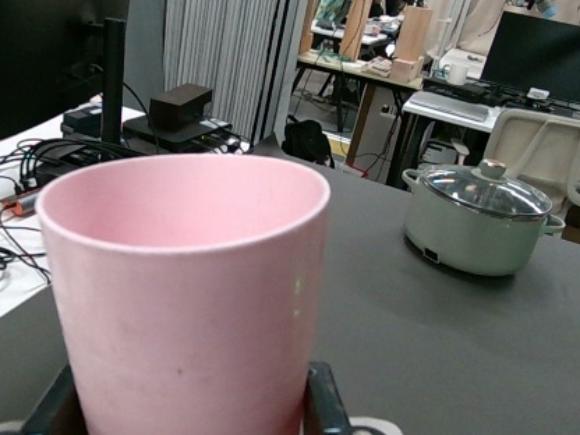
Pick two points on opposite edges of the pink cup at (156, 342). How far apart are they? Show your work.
Actual size ≈ 5.5 cm
Edge pixels: (66, 342), (311, 342)
Size in the image = 311 - 66 = 245 px
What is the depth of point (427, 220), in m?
1.023
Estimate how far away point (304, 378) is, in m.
0.131
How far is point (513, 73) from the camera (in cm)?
249.4
